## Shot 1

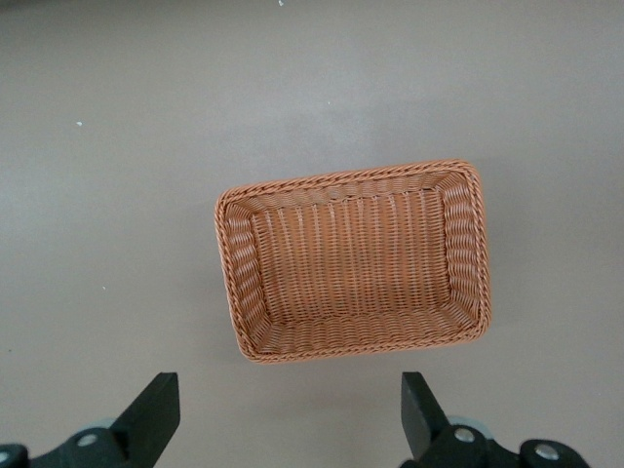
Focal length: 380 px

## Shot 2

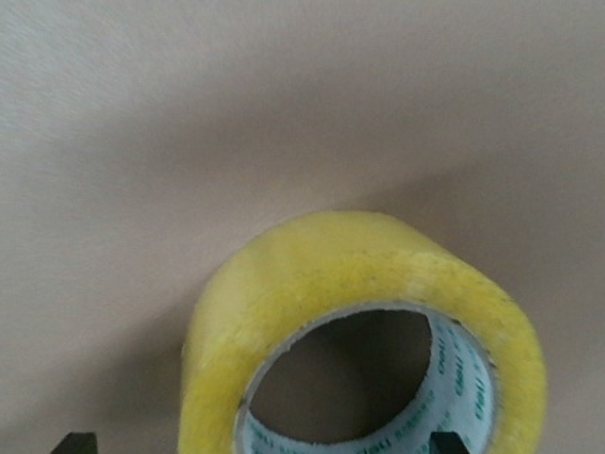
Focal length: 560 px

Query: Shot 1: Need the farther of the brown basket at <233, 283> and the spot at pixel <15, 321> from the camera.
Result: Probably the spot at pixel <15, 321>.
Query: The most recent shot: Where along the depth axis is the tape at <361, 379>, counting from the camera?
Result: It's roughly 21.2 centimetres from the lens.
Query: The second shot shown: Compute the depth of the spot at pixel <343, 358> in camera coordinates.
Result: The depth is 20.8 centimetres.
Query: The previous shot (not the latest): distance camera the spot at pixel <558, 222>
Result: 54.3 centimetres or so.
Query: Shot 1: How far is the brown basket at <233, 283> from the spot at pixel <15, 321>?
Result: Close to 39.1 centimetres.
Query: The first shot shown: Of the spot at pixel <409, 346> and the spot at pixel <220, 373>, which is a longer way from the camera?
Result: The spot at pixel <220, 373> is the farther one.
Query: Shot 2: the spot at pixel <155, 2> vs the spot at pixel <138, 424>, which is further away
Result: Looks like the spot at pixel <138, 424>.
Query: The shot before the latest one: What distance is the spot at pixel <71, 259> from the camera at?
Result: I'd estimate 57.9 centimetres.
